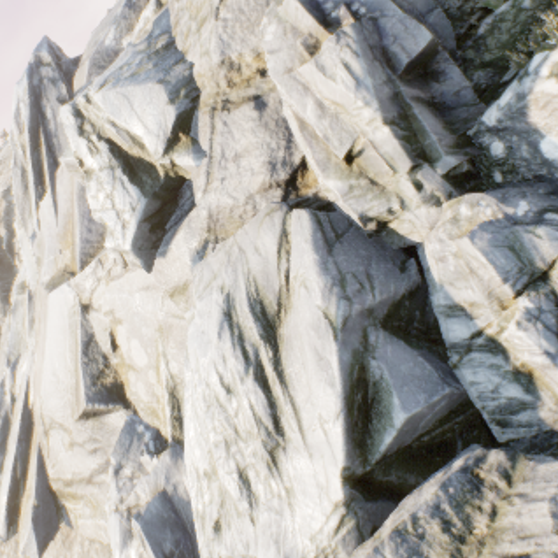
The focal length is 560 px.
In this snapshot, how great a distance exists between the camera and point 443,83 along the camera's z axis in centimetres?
797

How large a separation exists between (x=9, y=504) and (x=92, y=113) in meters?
13.3

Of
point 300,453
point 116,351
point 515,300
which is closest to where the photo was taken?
point 515,300

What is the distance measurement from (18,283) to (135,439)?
51.4 ft

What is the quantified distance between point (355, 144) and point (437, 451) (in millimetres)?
4315

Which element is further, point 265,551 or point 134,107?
point 134,107

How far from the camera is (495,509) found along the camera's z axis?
641 cm

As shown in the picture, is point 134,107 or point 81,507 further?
point 81,507

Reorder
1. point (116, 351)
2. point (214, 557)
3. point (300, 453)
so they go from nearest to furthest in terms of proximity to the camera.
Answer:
point (300, 453) → point (214, 557) → point (116, 351)

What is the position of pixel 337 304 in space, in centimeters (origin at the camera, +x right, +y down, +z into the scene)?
(75, 33, 810)

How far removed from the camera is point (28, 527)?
1698 cm

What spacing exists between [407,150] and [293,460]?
4.58m

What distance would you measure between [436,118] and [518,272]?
2.34 meters

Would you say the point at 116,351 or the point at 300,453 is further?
the point at 116,351

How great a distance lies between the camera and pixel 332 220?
30.6 ft

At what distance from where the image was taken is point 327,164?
865cm

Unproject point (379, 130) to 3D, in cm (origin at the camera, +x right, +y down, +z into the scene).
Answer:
(129, -201, 772)

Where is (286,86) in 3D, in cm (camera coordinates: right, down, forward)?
(7, -292, 843)

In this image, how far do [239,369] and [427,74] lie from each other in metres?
5.23

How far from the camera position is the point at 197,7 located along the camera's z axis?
1199cm

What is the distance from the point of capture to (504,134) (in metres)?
7.67

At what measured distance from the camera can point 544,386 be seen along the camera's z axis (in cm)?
712

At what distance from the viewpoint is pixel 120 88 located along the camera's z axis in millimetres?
12775
